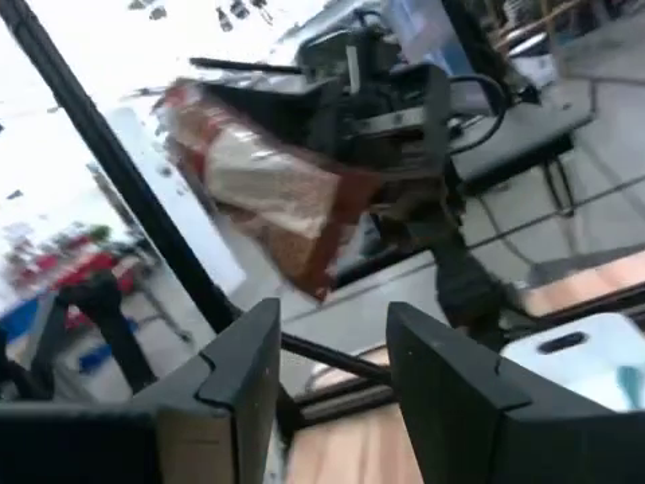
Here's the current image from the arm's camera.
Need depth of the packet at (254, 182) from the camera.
19.2 cm
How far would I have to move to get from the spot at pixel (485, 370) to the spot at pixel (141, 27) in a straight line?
417.2 cm
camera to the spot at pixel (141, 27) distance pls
351.5 cm
